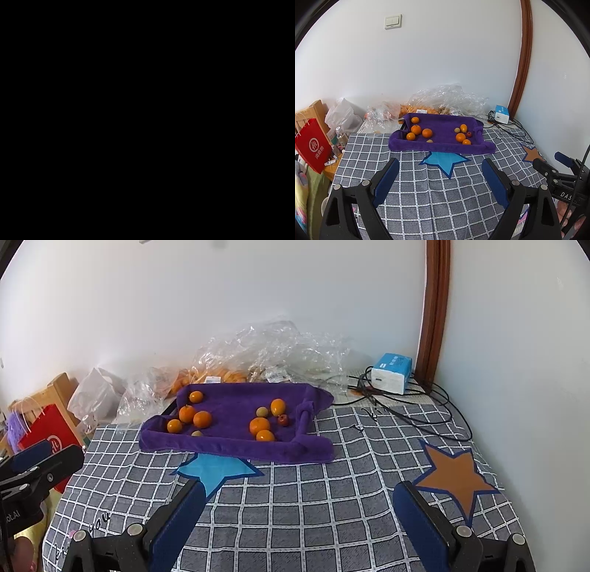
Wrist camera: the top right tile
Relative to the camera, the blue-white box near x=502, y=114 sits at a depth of 587 mm.
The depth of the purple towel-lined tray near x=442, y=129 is 507 mm.
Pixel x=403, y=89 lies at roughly 591 mm from the camera.
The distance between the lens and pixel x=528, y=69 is 499 mm.
